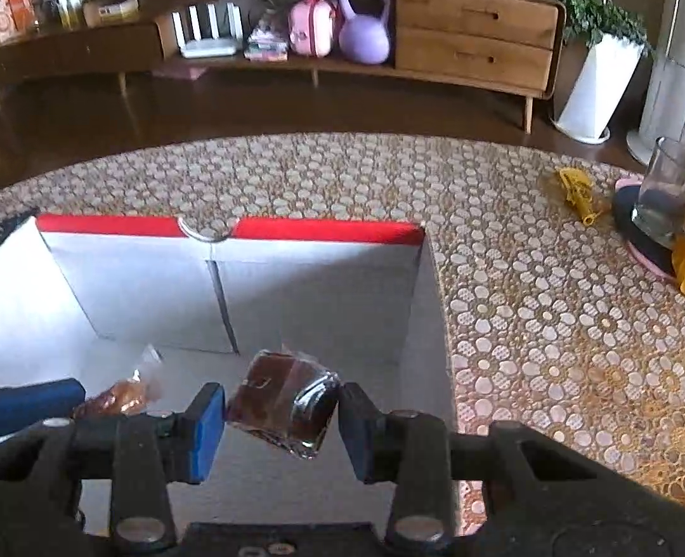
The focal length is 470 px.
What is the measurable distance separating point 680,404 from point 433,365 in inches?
8.56

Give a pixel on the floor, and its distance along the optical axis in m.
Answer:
(228,111), 1.491 m

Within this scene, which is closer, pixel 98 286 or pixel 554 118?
pixel 98 286

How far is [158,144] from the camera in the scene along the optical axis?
1356mm

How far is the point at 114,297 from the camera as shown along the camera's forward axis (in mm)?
251

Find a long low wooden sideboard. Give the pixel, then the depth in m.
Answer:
[462,13], 1.200 m

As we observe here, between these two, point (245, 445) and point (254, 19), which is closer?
point (245, 445)

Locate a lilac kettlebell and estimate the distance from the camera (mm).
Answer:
(363, 25), 1316 mm

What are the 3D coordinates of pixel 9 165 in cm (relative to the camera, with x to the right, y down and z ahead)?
(-117.9, -41.7, 135.6)

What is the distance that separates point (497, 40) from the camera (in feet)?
4.052

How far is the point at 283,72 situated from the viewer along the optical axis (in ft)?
5.583

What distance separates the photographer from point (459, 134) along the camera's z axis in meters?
1.373

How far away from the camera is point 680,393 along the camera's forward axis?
25.7 centimetres

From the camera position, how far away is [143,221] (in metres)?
0.212

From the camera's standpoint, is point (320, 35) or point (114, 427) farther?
point (320, 35)

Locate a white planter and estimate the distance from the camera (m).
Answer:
(593, 88), 1.250 m

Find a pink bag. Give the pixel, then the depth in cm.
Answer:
(311, 23), 134.4 cm

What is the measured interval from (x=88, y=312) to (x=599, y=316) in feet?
1.137

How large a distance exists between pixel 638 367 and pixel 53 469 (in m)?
0.328

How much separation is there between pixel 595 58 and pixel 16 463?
5.062 ft

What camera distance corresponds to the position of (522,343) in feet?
0.953

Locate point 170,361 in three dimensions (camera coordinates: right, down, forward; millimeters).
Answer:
(-105, 52, 275)
